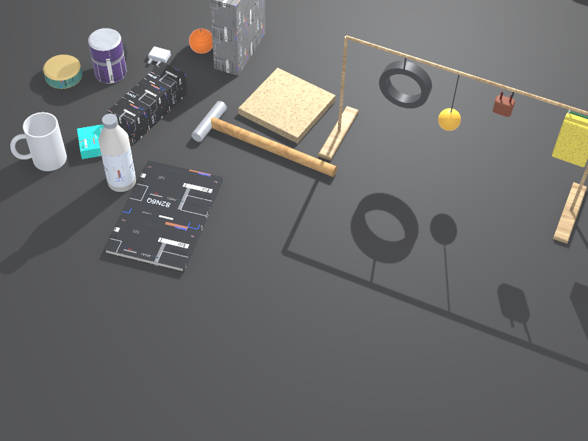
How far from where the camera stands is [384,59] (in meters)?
2.297

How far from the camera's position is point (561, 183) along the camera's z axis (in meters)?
2.073

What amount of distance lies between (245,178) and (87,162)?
1.137 feet

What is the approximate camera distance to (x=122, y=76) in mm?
2235

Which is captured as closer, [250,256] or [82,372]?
[82,372]

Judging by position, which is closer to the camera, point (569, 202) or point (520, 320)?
point (520, 320)

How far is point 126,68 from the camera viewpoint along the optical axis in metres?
2.266

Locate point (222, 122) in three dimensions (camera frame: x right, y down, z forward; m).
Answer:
(-0.159, -0.217, 2.132)

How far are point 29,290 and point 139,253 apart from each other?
0.734 ft

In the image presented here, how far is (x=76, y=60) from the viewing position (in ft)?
7.316

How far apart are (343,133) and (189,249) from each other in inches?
17.88

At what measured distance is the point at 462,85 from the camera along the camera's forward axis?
2.249 metres

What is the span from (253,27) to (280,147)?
0.340 metres

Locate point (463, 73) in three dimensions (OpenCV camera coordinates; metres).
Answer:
(0.327, -0.283, 1.858)

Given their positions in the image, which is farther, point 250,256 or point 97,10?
point 97,10

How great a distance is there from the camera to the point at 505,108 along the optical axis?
1.864m

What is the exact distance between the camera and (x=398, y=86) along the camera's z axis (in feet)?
7.363
